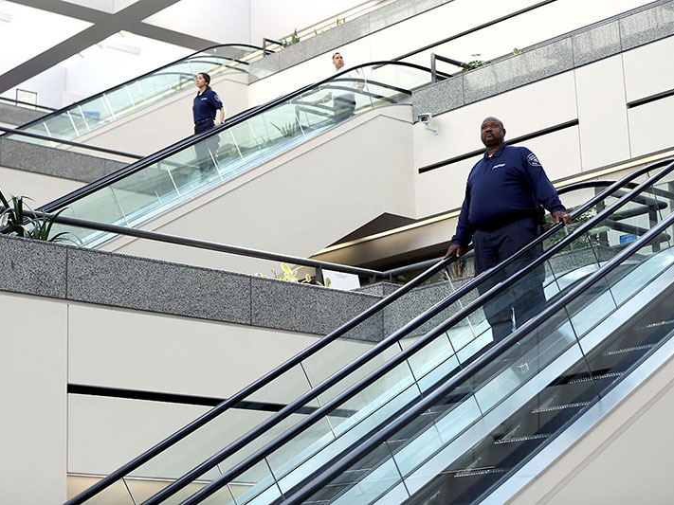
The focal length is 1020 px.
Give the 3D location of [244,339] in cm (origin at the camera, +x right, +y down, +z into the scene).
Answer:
(-71, 67, 779)

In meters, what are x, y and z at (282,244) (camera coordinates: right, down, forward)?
(-0.60, -0.08, 11.15)

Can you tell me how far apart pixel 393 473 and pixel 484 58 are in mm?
11223

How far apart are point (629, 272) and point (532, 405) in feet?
3.58

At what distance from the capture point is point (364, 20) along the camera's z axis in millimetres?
17012

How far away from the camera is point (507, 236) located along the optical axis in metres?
6.39

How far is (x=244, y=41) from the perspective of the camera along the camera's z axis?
21301 mm

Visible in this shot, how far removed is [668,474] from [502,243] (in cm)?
185

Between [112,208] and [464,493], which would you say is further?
[112,208]

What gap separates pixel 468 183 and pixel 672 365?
2.07 m

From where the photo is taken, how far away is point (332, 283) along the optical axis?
9071 millimetres

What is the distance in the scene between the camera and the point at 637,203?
20.8 feet

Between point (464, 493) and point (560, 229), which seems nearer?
point (464, 493)

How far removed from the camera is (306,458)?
5521mm

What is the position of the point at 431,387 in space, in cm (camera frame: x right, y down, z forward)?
(52, 74, 555)

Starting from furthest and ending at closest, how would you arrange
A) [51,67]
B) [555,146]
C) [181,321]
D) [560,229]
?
[51,67], [555,146], [181,321], [560,229]

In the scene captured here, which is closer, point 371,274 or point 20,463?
point 20,463

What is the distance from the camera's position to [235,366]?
771cm

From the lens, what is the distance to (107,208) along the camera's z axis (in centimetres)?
907

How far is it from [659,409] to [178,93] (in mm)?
11769

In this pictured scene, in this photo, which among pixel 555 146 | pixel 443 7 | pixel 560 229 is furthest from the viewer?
pixel 443 7

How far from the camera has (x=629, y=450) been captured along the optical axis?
4.95 meters

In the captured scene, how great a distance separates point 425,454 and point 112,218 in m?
5.16
